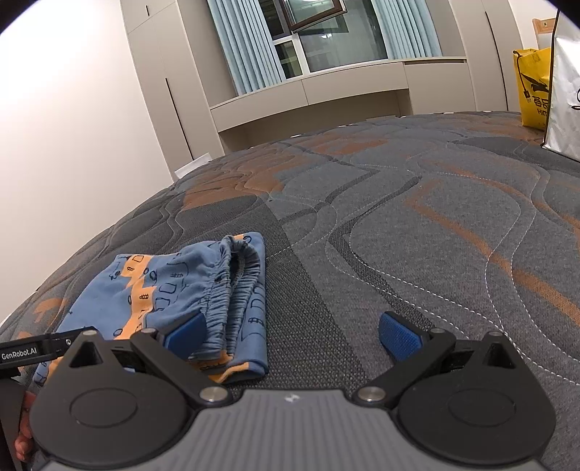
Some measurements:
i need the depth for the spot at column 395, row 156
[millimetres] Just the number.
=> 512
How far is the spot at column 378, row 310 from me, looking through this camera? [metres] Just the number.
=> 0.173
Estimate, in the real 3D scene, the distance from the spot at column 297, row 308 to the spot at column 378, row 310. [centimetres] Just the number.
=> 6.1
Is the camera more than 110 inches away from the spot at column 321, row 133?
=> No.
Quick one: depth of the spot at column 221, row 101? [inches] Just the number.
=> 74.1
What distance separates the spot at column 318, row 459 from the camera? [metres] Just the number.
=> 0.038
